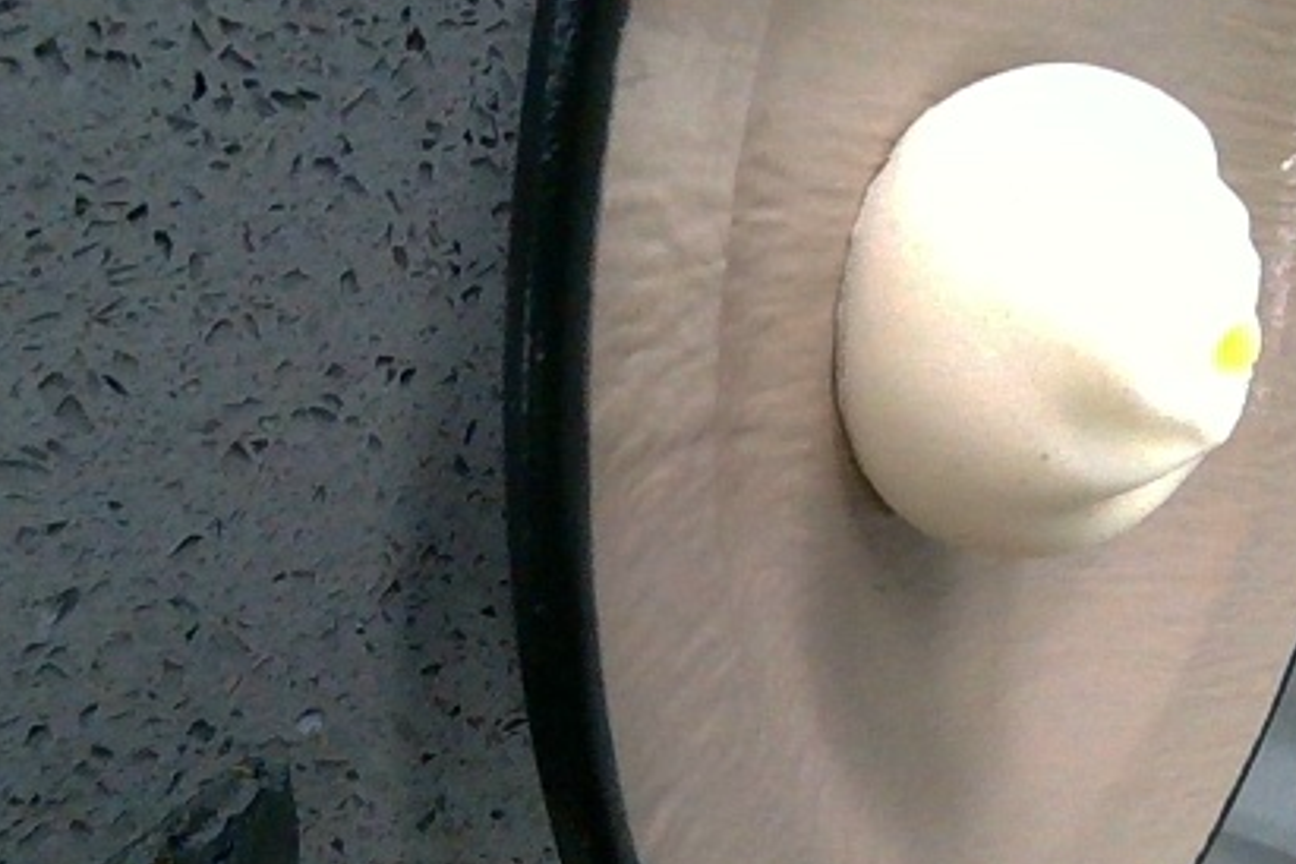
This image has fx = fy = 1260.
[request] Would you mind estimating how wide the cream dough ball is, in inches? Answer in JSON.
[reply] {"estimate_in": 1.7}
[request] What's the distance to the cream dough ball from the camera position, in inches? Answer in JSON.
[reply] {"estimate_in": 5.0}
